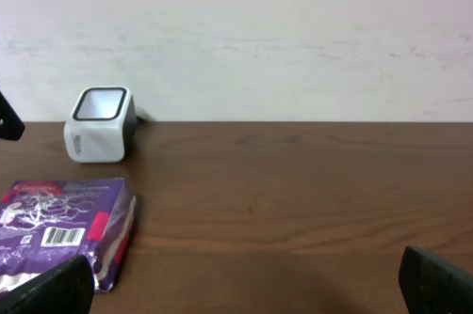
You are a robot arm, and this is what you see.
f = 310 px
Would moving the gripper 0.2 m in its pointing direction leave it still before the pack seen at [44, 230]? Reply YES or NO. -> NO
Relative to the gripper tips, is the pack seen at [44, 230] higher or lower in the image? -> Higher
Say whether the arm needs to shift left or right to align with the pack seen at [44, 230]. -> Left
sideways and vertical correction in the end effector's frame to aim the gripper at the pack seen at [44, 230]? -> 0.168 m left; 0.087 m down
